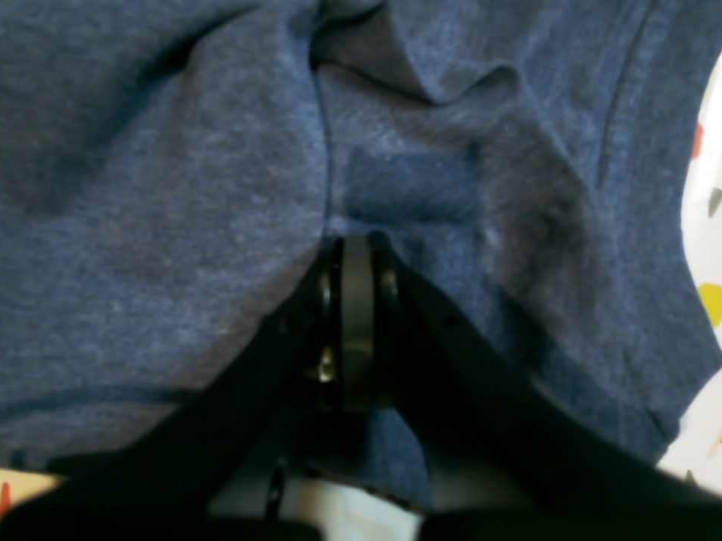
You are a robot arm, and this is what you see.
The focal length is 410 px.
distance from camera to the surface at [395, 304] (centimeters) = 9
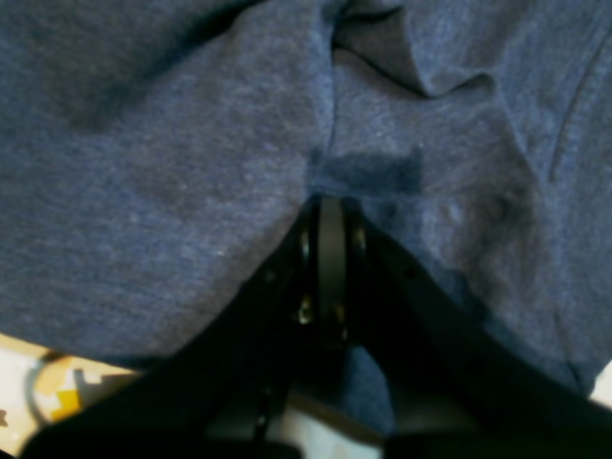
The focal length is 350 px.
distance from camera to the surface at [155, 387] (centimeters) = 6
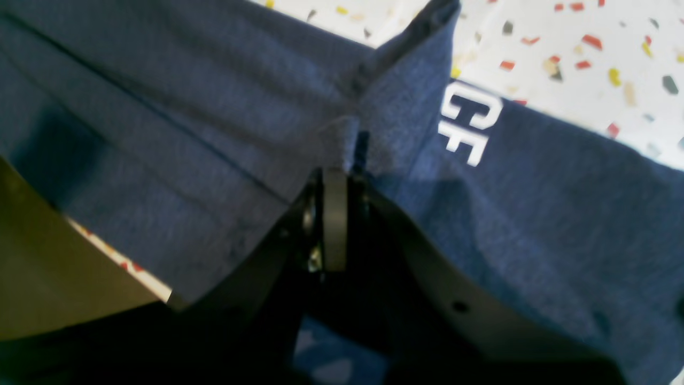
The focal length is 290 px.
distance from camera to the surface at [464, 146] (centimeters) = 16
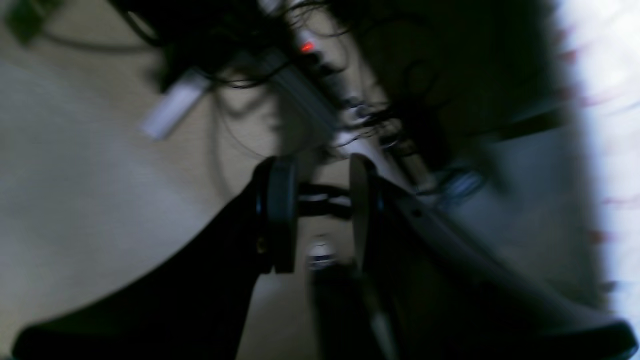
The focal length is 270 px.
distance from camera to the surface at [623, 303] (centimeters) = 21
